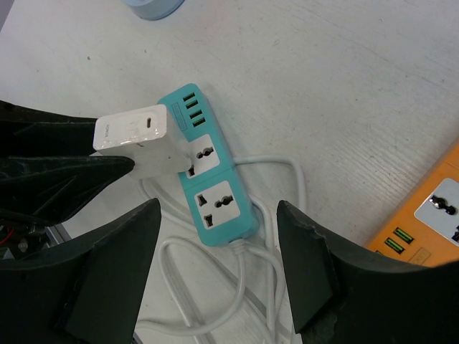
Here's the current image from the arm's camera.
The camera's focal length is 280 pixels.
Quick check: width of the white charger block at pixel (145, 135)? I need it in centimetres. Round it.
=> Roughly 6 centimetres
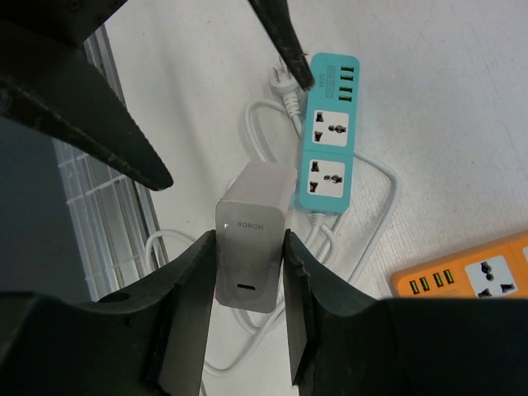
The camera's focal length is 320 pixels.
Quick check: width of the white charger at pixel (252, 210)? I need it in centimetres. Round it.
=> Roughly 3 centimetres
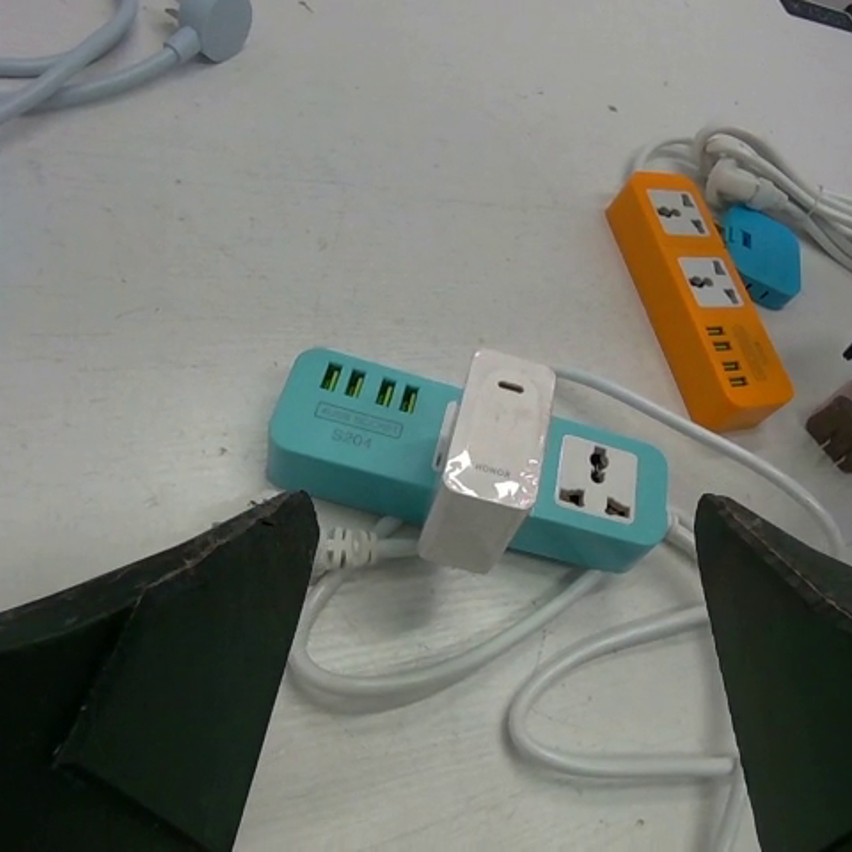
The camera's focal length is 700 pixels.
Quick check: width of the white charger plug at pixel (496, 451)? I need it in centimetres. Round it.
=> Roughly 3 centimetres
